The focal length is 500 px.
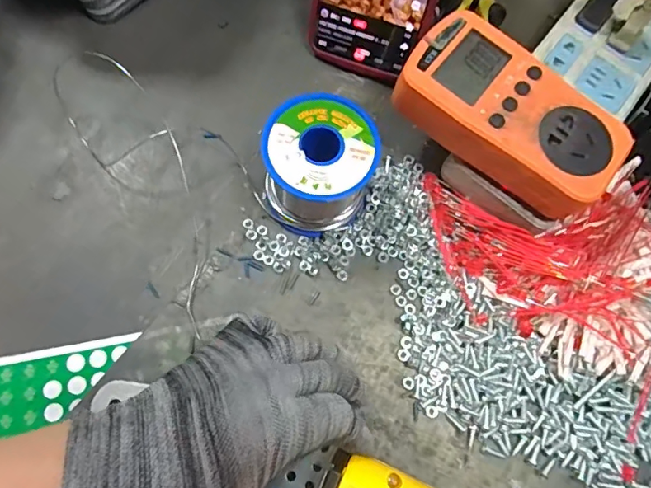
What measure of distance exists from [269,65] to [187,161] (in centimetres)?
10.2

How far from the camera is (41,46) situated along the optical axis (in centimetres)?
35.7

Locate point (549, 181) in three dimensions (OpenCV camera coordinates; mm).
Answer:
(122, -34, 276)

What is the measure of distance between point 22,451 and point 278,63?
29.7cm

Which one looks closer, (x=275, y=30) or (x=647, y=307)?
(x=647, y=307)

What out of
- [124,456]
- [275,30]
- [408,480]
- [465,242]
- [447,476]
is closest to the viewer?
[124,456]

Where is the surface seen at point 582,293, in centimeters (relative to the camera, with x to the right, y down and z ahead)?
(15.4, 3.0, 30.5)

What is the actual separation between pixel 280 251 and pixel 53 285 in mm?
144

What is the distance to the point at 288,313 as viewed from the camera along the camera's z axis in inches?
12.29

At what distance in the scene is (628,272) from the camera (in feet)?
1.03

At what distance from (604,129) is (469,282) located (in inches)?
4.48

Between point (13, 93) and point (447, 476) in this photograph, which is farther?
point (13, 93)

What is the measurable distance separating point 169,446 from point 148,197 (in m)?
0.18

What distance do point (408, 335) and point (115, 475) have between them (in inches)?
6.94

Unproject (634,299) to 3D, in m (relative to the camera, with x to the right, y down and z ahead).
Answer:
(0.186, 0.034, 0.307)

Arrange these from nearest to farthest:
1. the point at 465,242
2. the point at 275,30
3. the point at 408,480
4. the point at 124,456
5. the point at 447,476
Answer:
the point at 124,456
the point at 408,480
the point at 447,476
the point at 465,242
the point at 275,30

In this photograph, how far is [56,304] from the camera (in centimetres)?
30.5

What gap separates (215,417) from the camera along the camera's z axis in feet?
0.70

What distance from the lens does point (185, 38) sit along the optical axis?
37.9cm

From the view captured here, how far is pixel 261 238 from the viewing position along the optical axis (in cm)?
32.4

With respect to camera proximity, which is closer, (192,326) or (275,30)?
(192,326)

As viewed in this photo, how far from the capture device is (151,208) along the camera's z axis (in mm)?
331

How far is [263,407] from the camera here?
216 millimetres
